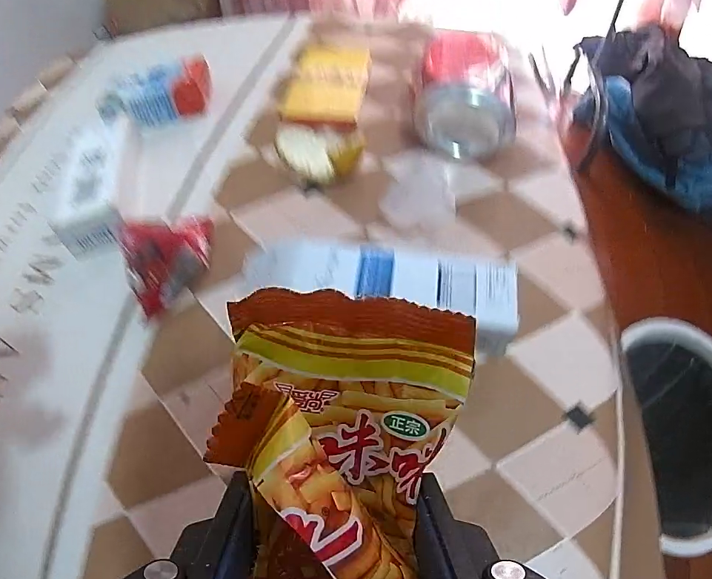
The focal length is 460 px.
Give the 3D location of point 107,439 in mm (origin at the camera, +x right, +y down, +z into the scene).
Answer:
(-126, 72, 198)

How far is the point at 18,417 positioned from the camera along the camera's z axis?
20.2 centimetres

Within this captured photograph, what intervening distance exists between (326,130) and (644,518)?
0.32 m

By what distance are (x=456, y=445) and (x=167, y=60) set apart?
1.414 ft

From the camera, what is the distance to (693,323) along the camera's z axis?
72.3 centimetres

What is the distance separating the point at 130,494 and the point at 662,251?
100.4 centimetres

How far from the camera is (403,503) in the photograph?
9.5 centimetres

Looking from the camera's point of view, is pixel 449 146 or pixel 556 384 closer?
pixel 556 384

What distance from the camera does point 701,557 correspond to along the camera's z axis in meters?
0.49

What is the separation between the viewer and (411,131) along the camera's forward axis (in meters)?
0.31

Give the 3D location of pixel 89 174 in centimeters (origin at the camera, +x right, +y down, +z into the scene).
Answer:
(-16.9, -8.1, 25.4)

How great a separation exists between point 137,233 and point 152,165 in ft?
0.35

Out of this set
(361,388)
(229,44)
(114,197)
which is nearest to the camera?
(361,388)

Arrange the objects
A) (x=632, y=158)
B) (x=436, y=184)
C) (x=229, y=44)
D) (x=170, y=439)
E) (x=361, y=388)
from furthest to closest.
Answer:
(x=632, y=158)
(x=229, y=44)
(x=436, y=184)
(x=170, y=439)
(x=361, y=388)

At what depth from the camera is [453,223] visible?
265 millimetres

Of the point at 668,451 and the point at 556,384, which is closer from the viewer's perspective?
the point at 556,384

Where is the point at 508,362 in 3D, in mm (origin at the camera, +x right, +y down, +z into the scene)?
(76, 34, 218)

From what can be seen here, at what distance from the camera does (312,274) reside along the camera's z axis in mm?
208

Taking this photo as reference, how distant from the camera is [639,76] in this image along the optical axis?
30.78 inches

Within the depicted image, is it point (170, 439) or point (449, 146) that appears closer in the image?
point (170, 439)

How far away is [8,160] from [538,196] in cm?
45.2

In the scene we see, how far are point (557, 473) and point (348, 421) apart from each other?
5.69 inches

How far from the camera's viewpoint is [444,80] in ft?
0.87
